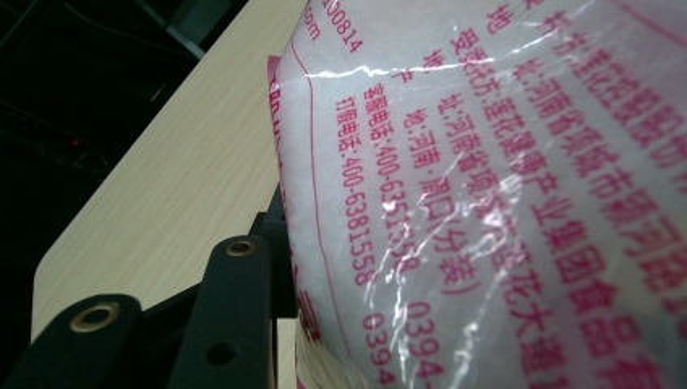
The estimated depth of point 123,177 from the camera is 42 centimeters.
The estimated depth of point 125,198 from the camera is 39 centimeters.
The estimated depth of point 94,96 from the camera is 142 centimeters.
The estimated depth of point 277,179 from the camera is 27 centimeters.
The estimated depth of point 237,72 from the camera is 38 centimeters.
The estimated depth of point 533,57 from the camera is 6 centimeters.
